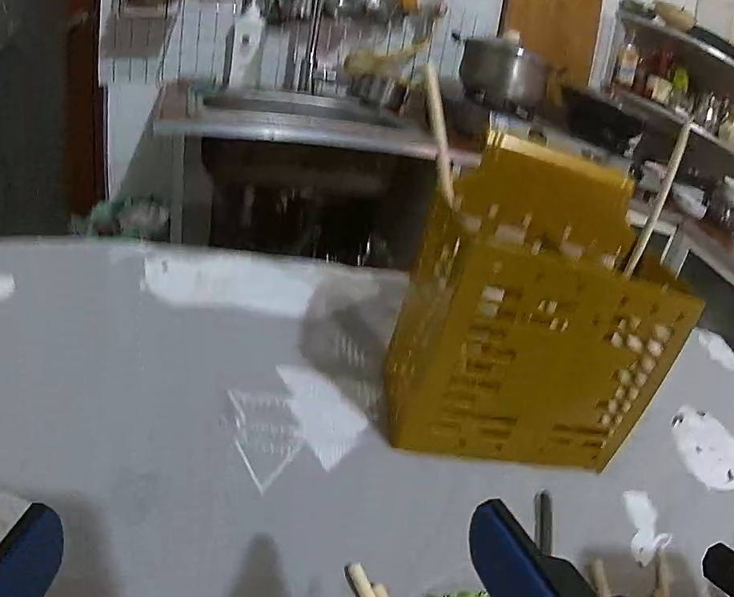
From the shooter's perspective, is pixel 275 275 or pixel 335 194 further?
pixel 335 194

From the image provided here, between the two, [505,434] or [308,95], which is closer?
[505,434]

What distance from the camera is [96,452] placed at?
0.668ft

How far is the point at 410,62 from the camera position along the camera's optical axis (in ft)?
4.640

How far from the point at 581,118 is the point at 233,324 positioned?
1425 millimetres

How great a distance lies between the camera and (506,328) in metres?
0.224

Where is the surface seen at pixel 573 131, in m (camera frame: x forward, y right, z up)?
(1.338, 0.634, 0.506)

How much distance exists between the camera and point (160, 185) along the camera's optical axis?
139.7cm

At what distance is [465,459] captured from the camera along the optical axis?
0.265m

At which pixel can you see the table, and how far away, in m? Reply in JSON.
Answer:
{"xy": [104, 372], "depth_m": 0.249}

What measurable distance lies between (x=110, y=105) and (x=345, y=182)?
2.488 ft

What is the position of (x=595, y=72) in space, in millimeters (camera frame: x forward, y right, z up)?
(1624, 917, 881)

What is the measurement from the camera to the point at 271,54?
1.282m

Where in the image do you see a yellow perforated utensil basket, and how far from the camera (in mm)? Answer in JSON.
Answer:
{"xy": [536, 356], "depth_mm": 233}

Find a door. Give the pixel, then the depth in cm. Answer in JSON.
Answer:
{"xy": [8, 19], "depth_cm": 97.2}

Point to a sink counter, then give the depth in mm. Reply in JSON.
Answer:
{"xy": [303, 125], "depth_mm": 892}

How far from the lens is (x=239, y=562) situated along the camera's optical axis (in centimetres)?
17.9

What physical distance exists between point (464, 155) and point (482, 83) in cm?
33.4

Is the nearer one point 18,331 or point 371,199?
point 18,331

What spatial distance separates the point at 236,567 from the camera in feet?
0.579

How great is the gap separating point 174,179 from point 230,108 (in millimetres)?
215
